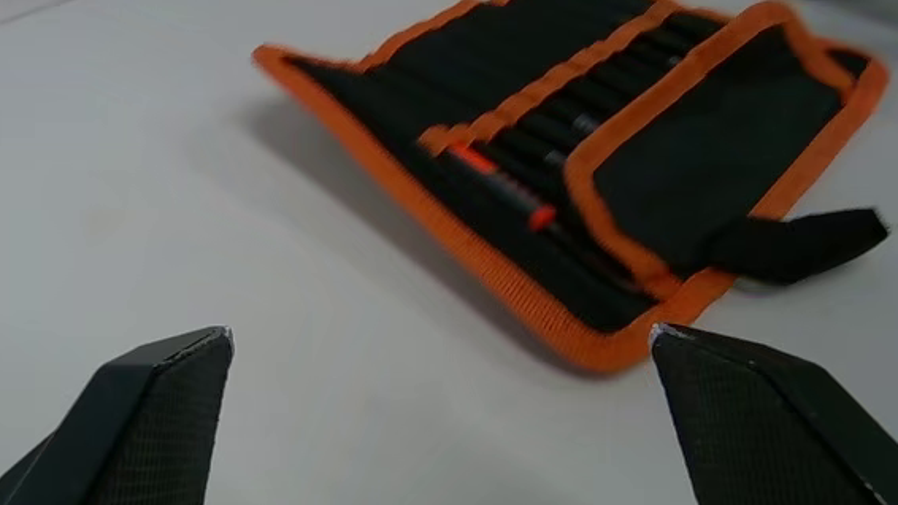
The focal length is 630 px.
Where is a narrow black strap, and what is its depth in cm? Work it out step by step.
Pixel: (765, 250)
Edge pixels: (706, 254), (879, 242)
Span in pixels = sqrt((879 - 706)^2 + (254 - 242)^2) = 173 px
Actual span: about 5.2 cm
Distance from the camera = focal length * actual span / span in pixels = 630 * 5.2 / 173 = 18.9 cm
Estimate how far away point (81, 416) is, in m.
0.066
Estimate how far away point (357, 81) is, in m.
0.226
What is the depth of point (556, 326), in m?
0.169
